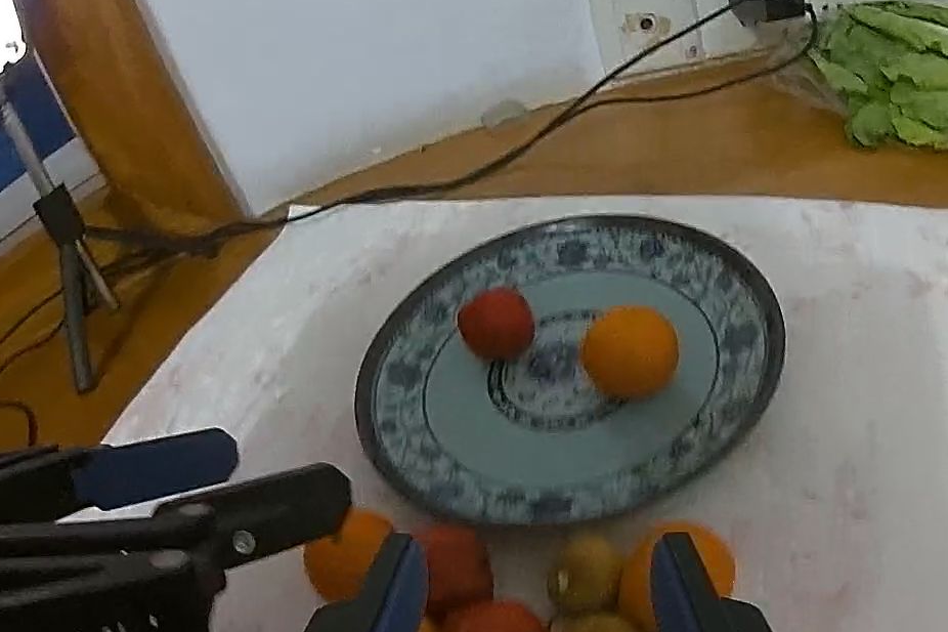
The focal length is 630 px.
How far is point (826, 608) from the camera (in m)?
0.170
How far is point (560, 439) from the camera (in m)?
0.236
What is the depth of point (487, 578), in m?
0.188
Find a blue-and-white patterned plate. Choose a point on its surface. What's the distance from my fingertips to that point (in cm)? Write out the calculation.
Where the fingertips would meet: pixel (544, 563), depth ~ 12.9 cm
Blue-and-white patterned plate: pixel (486, 445), depth ~ 24.3 cm
Ahead = object depth - fingertip depth = 24.3 - 12.9 = 11.4 cm
Right of the fingertips ~ -2.1 cm
Down from the fingertips ~ -1.5 cm
Distance = sqrt(ahead**2 + right**2 + down**2) = sqrt(11.4**2 + (-2.1)**2 + (-1.5)**2) = 11.7 cm
